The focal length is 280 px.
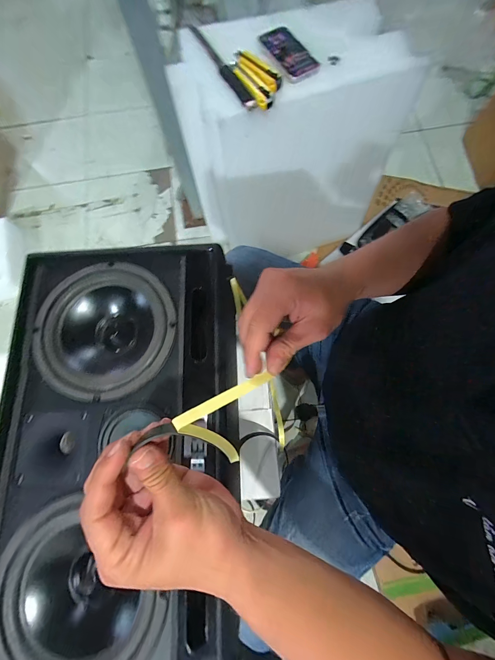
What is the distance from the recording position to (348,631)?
213mm

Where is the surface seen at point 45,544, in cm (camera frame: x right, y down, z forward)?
(-23.8, 25.3, 32.8)

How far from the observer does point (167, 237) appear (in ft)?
4.109

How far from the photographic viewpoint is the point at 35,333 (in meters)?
0.399

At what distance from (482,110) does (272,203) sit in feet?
4.253

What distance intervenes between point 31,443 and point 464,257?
593 millimetres

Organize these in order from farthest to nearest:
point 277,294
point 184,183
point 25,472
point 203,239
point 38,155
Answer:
1. point 38,155
2. point 203,239
3. point 184,183
4. point 25,472
5. point 277,294

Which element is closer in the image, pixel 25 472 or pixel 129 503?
pixel 129 503

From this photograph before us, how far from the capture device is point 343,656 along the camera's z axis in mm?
204

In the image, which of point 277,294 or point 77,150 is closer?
point 277,294

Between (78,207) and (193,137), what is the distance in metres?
0.832

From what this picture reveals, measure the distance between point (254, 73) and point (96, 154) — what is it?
3.584 feet

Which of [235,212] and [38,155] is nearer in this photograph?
[235,212]

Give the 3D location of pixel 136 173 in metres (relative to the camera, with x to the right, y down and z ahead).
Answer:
(-0.511, -0.723, 1.279)

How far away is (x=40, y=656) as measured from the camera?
1.008 ft

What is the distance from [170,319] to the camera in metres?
0.401

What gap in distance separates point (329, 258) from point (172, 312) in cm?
85.9

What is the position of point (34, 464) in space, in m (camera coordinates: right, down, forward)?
(-0.282, 0.178, 0.367)

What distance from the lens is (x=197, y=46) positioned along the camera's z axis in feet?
2.095

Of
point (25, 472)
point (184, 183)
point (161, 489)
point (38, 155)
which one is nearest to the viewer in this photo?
point (161, 489)

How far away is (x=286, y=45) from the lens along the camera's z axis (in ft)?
2.070

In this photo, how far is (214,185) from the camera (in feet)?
2.994

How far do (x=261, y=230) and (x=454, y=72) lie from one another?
3.345ft
